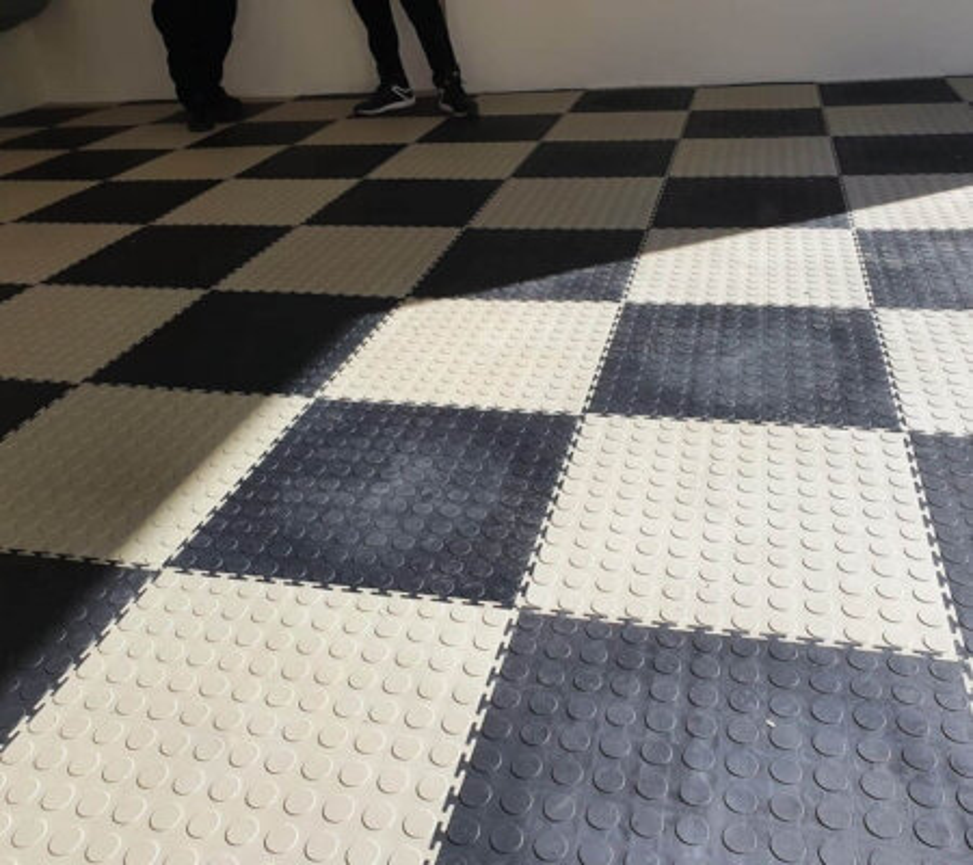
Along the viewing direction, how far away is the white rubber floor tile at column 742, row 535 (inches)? Depth: 81.0 in.
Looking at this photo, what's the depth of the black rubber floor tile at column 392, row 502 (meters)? Maybe 2.192 m.
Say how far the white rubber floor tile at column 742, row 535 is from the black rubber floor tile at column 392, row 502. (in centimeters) The distance is about 54.0 cm.
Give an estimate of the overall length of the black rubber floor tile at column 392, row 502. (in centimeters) Maybe 60.7 cm.
